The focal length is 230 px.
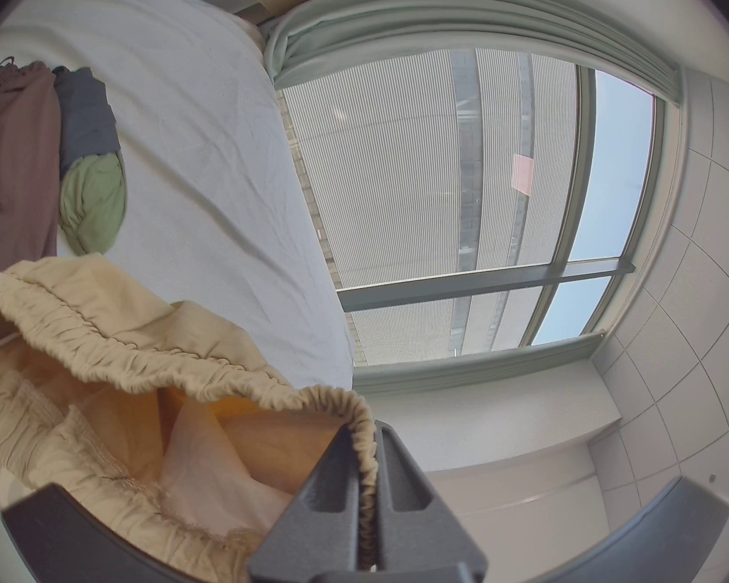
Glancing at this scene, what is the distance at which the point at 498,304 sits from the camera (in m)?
1.549

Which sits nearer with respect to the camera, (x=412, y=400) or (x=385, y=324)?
(x=385, y=324)

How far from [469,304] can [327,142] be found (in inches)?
53.37

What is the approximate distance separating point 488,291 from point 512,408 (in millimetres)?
1273

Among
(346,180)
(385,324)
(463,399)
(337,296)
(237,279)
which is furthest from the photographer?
(463,399)

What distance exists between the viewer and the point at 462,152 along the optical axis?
1033mm

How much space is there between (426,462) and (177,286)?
2116mm

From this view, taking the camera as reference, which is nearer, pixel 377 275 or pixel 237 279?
pixel 237 279

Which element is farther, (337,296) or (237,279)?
(337,296)

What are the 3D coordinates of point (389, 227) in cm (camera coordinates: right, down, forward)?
(14.7, -38.0, 131.5)

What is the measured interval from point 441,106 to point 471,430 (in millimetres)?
2359

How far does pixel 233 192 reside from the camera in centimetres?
49.2

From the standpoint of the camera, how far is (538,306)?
1.643 meters

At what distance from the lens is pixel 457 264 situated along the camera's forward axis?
1473mm

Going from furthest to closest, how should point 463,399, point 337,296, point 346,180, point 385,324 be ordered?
point 463,399, point 385,324, point 337,296, point 346,180

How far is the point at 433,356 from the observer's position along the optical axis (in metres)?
1.876

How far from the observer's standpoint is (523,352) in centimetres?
177.1

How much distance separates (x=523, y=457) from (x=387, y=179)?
2471mm

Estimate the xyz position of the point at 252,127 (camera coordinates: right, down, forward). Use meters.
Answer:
(-0.349, -0.525, 0.587)

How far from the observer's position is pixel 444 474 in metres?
1.541

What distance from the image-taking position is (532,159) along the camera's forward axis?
101.4 cm

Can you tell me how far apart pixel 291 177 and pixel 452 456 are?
2284 millimetres

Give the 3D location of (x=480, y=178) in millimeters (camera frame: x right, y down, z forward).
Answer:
(645, -632, 1117)
